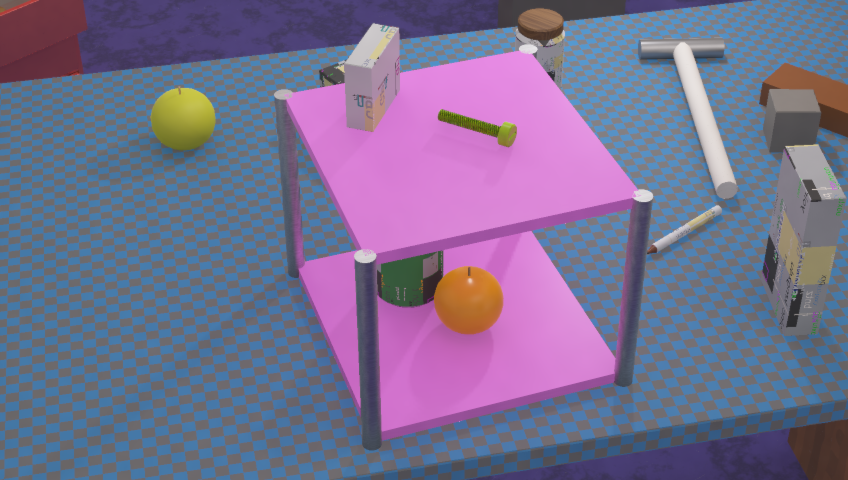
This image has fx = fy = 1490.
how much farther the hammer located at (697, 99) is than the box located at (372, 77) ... 1.5 feet
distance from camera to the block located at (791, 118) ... 5.8 feet
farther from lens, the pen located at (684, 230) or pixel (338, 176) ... the pen located at (684, 230)
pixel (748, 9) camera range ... 6.8 feet
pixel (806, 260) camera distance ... 4.9 feet
